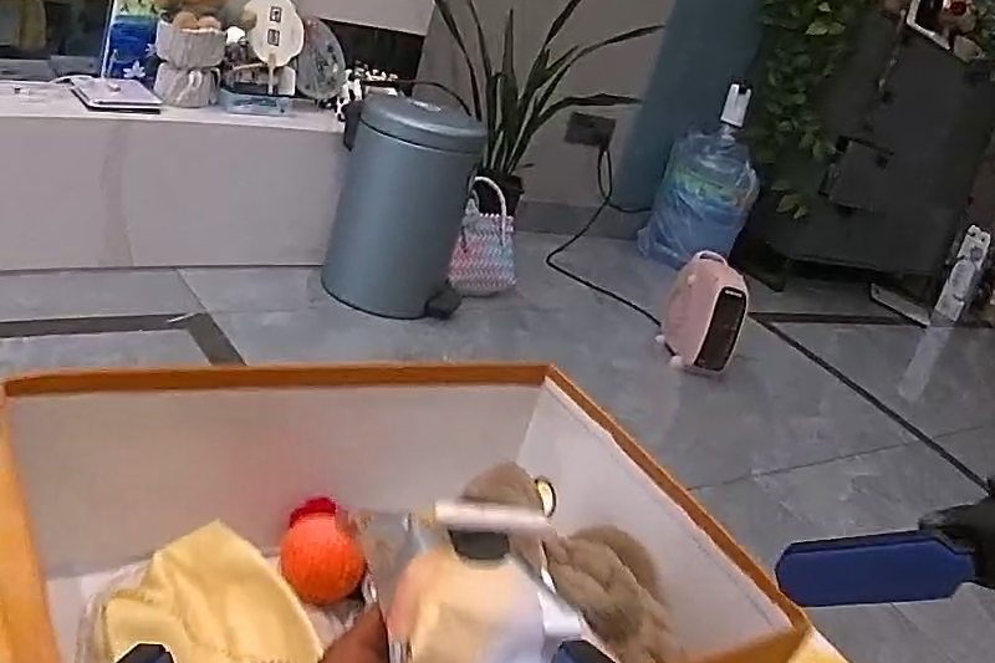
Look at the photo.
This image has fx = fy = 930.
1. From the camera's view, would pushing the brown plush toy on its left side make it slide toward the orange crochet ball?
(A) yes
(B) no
B
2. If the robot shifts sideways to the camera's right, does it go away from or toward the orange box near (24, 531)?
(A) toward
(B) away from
B
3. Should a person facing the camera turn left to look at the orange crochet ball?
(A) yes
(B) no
B
